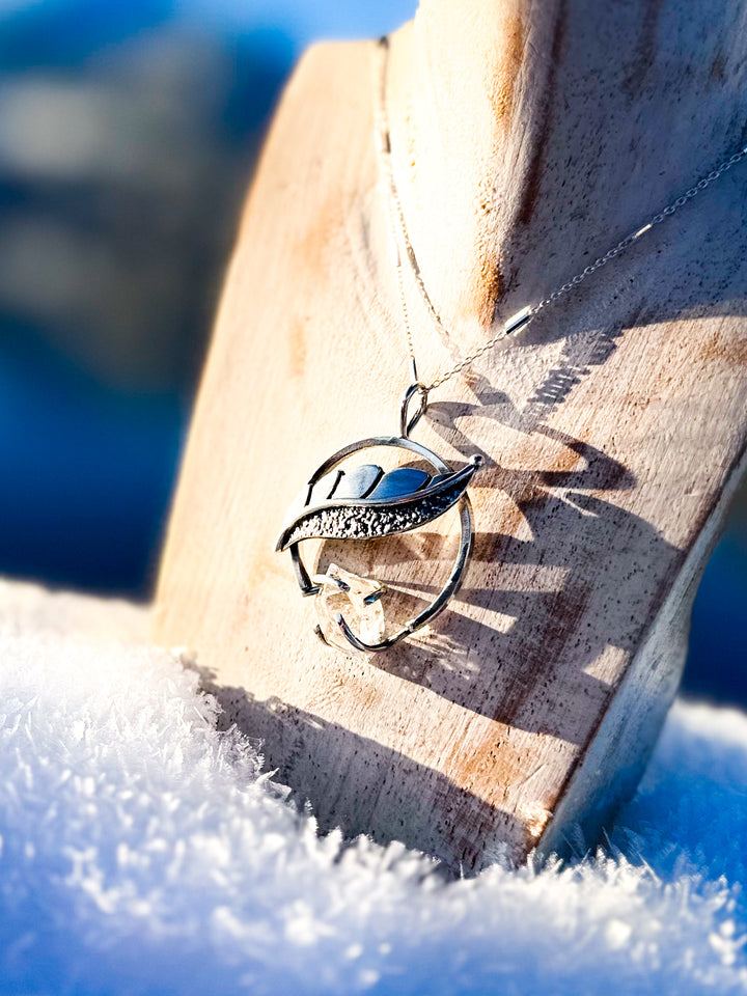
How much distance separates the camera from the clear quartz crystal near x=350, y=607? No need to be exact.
Around 169 millimetres
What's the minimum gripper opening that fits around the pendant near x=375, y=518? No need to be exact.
Around 27 millimetres
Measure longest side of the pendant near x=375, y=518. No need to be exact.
Around 40 millimetres
